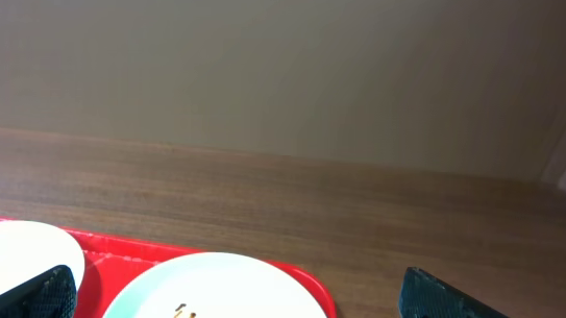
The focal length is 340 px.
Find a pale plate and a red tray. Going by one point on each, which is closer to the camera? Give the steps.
Pale plate: at (257, 311), depth ≈ 30.1 cm
Red tray: at (121, 258), depth ≈ 35.7 cm
Depths: 30.1 < 35.7
Answer: pale plate
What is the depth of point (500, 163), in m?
0.605
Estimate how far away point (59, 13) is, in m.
0.553
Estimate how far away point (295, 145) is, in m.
0.621
